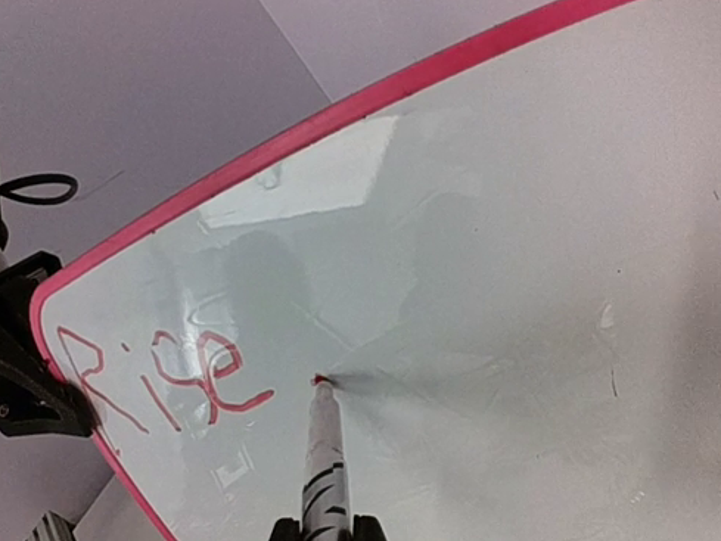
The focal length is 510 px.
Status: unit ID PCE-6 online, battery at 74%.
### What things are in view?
A red-edged whiteboard, red handwriting, a marker, black gripper tips, a black clamp-like part and a black loop.

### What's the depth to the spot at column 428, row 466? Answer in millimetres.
Roughly 142 mm.

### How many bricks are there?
None.

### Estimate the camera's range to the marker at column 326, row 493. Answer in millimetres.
Roughly 96 mm.

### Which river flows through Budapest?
The Danube flows through Budapest.

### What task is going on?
The gripper seems to be writing on a whiteboard with a red marker.

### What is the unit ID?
The unit ID is PCE-6.

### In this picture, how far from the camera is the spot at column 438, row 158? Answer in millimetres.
Roughly 112 mm.

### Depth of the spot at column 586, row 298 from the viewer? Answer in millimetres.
Roughly 114 mm.

